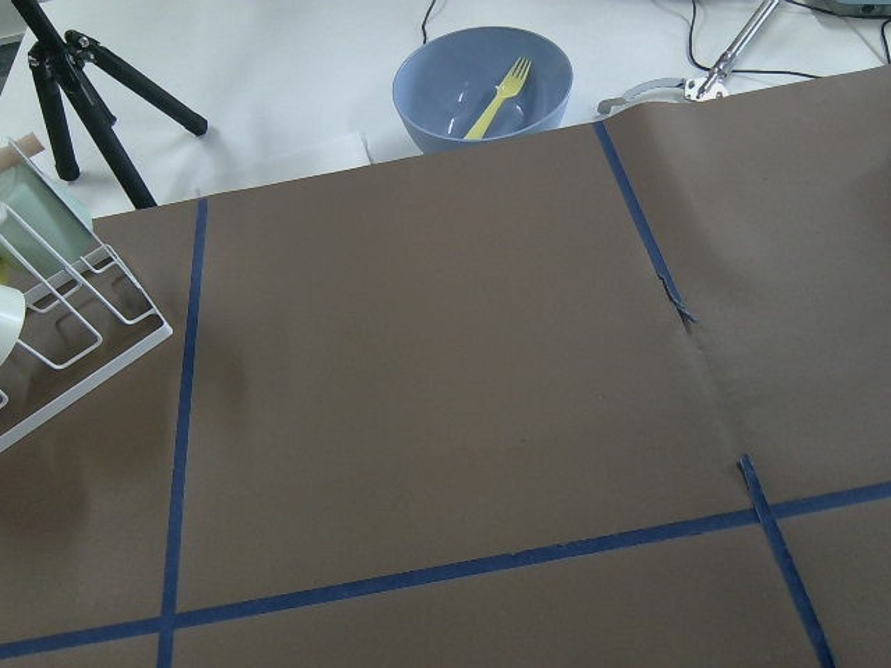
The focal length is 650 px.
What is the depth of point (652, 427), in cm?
46.3
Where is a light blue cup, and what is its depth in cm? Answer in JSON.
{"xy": [443, 86], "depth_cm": 76.1}
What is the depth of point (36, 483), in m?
0.496
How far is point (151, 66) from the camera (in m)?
0.960
